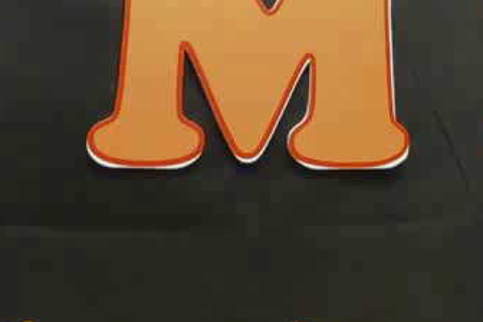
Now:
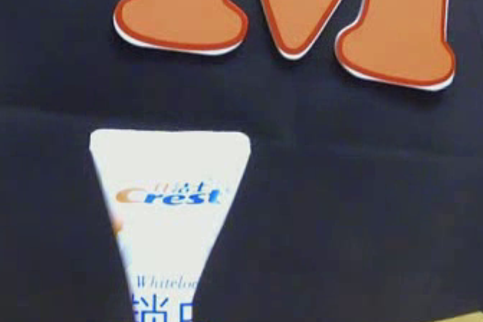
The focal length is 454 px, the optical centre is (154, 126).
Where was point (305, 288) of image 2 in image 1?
out of view
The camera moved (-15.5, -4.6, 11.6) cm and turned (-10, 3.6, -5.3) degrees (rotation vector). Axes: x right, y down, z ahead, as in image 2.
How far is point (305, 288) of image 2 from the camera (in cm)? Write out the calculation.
Match in image 1: out of view, so can't triangulate
Depth ~ 49.0 cm
